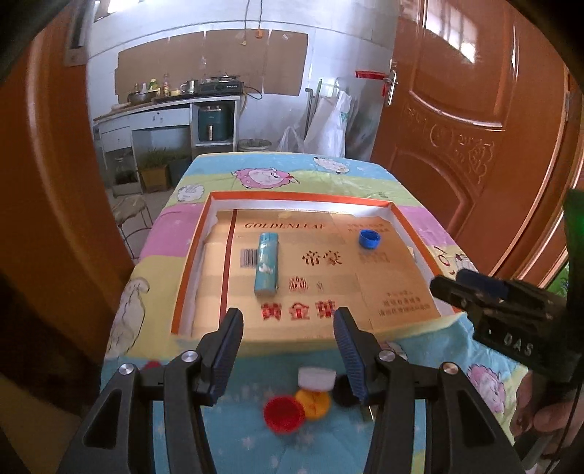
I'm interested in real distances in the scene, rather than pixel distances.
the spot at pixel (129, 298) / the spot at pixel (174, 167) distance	67.3 inches
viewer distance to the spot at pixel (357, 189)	17.5 inches
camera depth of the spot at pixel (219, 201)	12.7 inches
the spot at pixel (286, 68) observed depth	57.4 inches
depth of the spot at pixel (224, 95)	46.5 inches
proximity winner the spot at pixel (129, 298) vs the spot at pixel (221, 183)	The spot at pixel (129, 298)
